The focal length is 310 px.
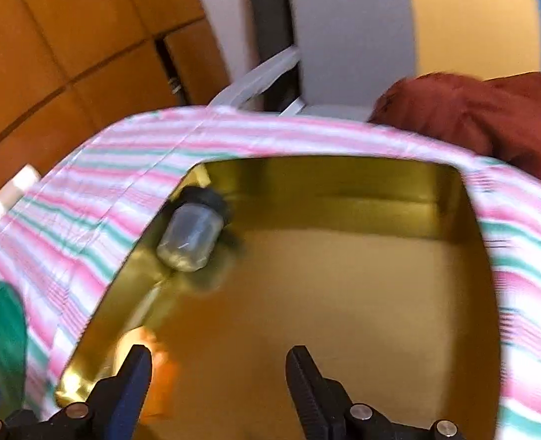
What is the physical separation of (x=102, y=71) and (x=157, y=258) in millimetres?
863

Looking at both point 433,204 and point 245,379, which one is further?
point 433,204

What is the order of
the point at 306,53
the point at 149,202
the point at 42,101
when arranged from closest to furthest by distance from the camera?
the point at 149,202 → the point at 42,101 → the point at 306,53

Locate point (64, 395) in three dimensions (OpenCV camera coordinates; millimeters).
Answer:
(-142, 121, 152)

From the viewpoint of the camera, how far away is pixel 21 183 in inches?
22.85

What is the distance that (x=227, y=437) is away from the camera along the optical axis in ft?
0.534

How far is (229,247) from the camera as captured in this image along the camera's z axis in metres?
0.291

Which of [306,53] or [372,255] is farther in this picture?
[306,53]

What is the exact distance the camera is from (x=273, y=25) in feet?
3.035

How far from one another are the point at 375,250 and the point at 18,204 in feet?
2.454

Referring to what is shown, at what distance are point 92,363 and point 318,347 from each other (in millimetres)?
174

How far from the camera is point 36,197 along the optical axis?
0.536 m

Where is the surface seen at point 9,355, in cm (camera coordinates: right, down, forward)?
(-30.7, 15.1, 23.7)

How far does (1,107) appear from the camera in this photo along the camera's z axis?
532mm

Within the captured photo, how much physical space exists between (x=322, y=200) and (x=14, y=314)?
414 millimetres

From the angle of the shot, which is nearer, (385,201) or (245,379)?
(245,379)

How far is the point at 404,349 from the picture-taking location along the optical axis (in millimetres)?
186

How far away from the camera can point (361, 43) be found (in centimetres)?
76.2

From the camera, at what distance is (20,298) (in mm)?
304

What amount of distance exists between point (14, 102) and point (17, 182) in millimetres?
236

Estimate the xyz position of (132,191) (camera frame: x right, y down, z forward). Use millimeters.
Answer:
(-197, -46, 411)

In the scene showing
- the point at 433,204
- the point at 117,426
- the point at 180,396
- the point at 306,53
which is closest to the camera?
the point at 117,426

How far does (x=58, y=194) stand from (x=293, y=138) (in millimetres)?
458
